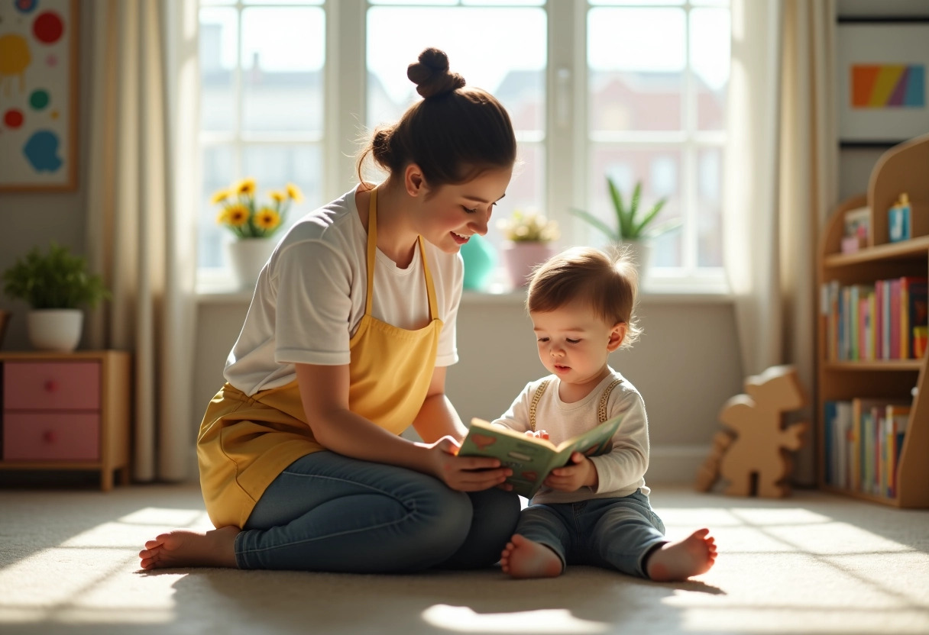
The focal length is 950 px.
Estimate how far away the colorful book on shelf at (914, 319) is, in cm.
257.8
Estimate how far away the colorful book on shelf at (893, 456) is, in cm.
256.1
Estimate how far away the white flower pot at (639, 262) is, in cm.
315.8
